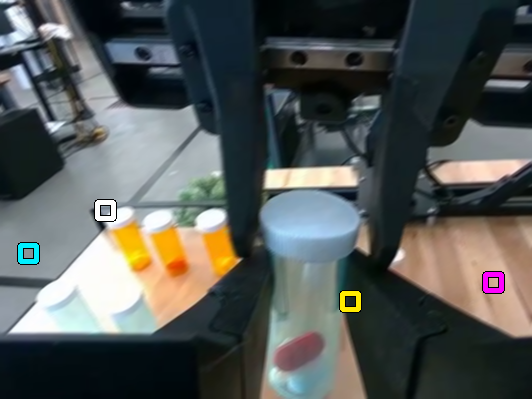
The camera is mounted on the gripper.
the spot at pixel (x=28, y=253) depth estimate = 222.1 cm
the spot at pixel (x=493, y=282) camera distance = 44.6 cm
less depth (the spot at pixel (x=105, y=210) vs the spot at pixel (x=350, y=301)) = The spot at pixel (x=350, y=301)
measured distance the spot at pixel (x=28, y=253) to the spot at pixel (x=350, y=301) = 260.4 cm
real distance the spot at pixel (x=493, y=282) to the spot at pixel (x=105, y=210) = 49.4 cm
